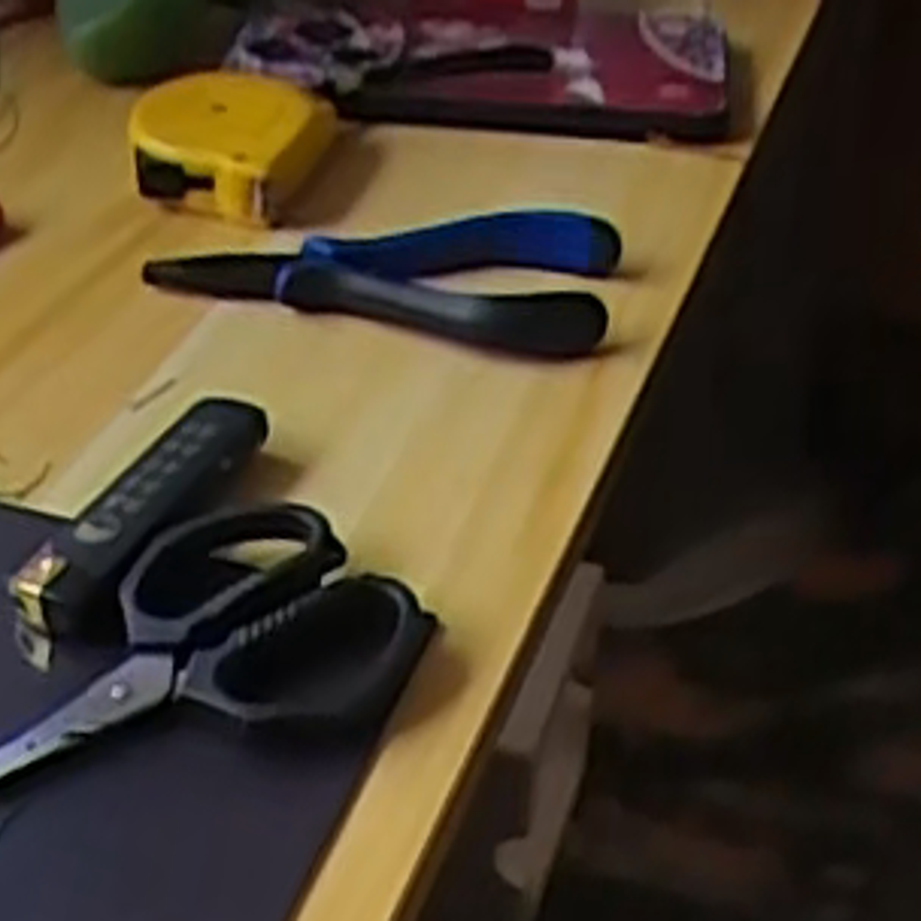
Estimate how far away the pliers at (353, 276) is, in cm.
45.8
